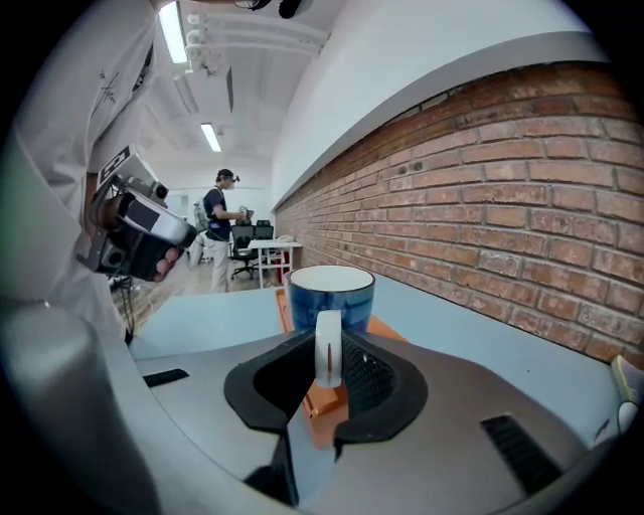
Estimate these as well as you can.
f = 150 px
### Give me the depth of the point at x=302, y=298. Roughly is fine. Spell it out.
Eleven centimetres.

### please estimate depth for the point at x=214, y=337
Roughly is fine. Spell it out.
Twenty-four centimetres.

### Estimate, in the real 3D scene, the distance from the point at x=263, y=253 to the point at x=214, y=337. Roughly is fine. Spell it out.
One hundred fifty-eight centimetres.

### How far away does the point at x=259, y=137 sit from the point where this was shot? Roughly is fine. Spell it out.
Two hundred seventy-eight centimetres.

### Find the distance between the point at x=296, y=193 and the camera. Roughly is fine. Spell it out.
One hundred ninety-three centimetres.

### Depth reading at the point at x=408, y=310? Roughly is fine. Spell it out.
Thirty-seven centimetres.

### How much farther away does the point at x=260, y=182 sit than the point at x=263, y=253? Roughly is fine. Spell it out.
Two hundred eight centimetres.

